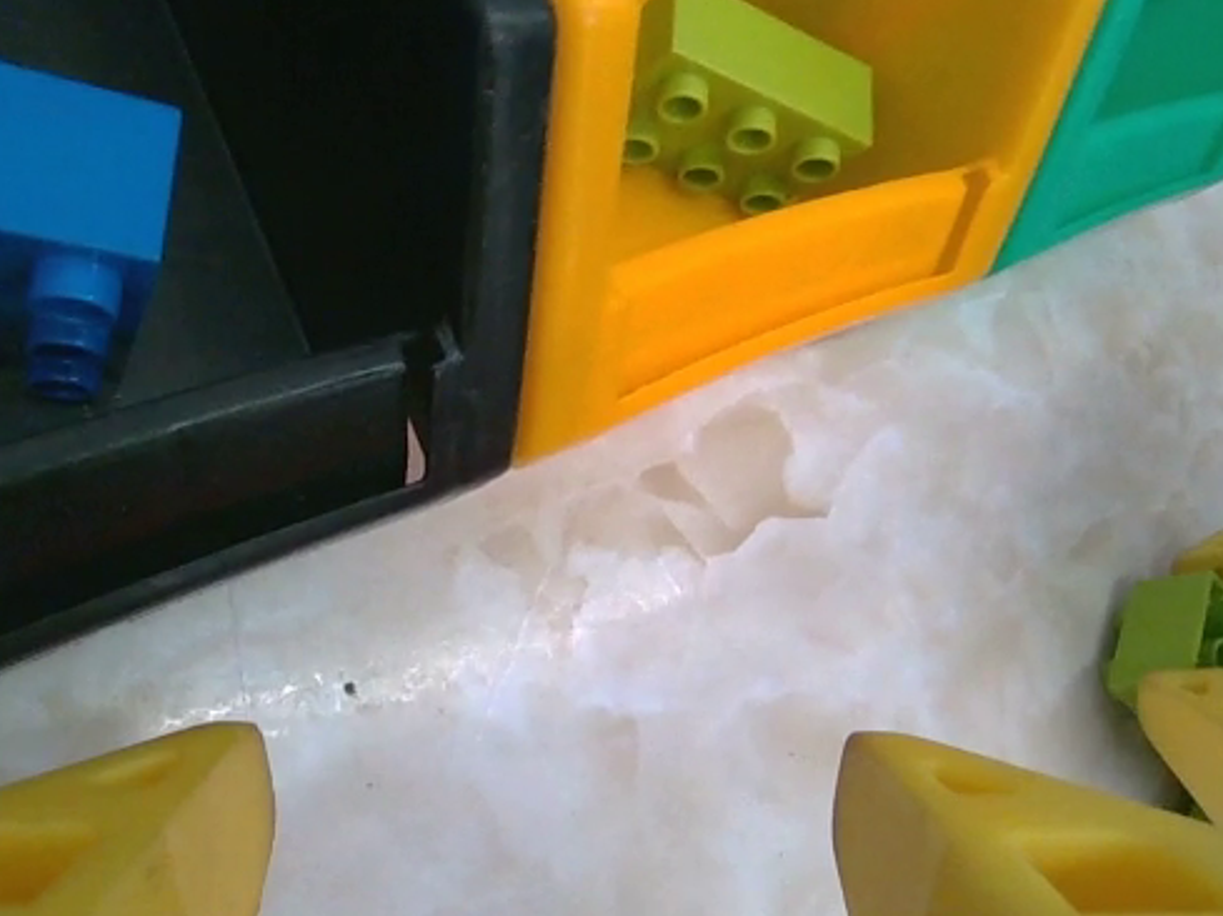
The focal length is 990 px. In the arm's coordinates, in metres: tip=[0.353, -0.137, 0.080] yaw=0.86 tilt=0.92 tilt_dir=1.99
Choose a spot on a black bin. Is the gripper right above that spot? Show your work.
Black bin: at (66, 499)
Where the gripper would land: (340, 774)
Error right in the picture: about -0.046 m
Error up in the picture: about 0.027 m
Picture right, in the arm's axes = (cos(yaw), sin(yaw)) = (cos(0.86), sin(0.86)) = (0.652, 0.758)
Picture up, in the arm's axes = (-sin(yaw), cos(yaw)) = (-0.758, 0.652)
Move = error right * picture right + error up * picture up = -0.046 * (0.652, 0.758) + 0.027 * (-0.758, 0.652) = (-0.050, -0.017) m
Goal = tip + move = (0.353, -0.137) + (-0.050, -0.017) = (0.303, -0.154) m
Distance to move = sqrt((-0.050)^2 + (-0.017)^2) = 0.053 m
Lined up (within 0.02 m)? 0.053 >= 0.02, so no
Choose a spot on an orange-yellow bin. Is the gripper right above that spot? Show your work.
Orange-yellow bin: at (588, 111)
Where the gripper would land: (340, 774)
Error right in the picture: about -0.001 m
Error up in the picture: about 0.069 m
Picture right, in the arm's axes = (cos(yaw), sin(yaw)) = (cos(0.86), sin(0.86)) = (0.652, 0.758)
Picture up, in the arm's axes = (-sin(yaw), cos(yaw)) = (-0.758, 0.652)
Move = error right * picture right + error up * picture up = -0.001 * (0.652, 0.758) + 0.069 * (-0.758, 0.652) = (-0.053, 0.044) m
Goal = tip + move = (0.353, -0.137) + (-0.053, 0.044) = (0.300, -0.093) m
Distance to move = sqrt((-0.053)^2 + 0.044^2) = 0.069 m
Lined up (within 0.02 m)? 0.069 >= 0.02, so no
